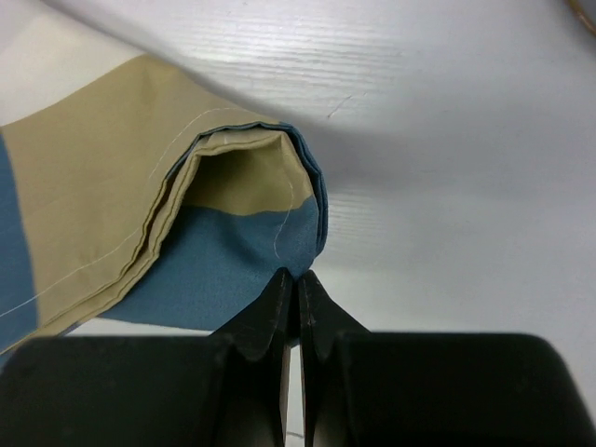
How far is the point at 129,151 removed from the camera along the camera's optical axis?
0.24 m

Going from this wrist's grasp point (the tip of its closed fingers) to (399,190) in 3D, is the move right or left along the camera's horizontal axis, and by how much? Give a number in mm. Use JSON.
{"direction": "right", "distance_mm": 72}

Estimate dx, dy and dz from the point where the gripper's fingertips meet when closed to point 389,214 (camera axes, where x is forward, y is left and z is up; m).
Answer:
(0.109, -0.067, 0.026)

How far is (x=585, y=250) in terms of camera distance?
0.787 ft

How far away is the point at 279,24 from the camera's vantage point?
23.3cm

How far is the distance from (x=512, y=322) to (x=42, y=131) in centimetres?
36.7

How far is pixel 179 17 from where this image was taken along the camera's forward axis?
242mm

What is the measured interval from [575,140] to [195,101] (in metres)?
0.23

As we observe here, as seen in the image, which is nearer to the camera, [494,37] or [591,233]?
[494,37]

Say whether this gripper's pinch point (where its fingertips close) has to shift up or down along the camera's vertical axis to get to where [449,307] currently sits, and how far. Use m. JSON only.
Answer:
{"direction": "down", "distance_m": 0.043}

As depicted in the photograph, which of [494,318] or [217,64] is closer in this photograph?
[217,64]

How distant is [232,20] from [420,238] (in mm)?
194

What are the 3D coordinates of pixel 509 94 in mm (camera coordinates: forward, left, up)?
(220, -131, 77)

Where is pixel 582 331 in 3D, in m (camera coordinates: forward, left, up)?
(0.257, -0.204, -0.077)

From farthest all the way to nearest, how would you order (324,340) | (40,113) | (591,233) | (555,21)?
(40,113), (591,233), (555,21), (324,340)

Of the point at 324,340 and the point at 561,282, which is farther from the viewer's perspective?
the point at 561,282

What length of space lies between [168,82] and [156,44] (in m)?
0.04

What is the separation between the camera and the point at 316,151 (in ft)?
0.83

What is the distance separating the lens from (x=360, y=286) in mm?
281

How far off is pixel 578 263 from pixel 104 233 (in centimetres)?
31.7

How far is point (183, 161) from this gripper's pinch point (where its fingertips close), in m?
0.09

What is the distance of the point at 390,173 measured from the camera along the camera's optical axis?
0.813 feet

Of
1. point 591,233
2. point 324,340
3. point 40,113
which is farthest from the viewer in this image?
point 40,113

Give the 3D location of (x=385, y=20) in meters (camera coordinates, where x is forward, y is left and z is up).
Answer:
(0.220, -0.055, 0.122)

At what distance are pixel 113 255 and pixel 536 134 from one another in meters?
0.28

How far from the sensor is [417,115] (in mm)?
233

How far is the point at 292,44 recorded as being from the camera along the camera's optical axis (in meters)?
0.23
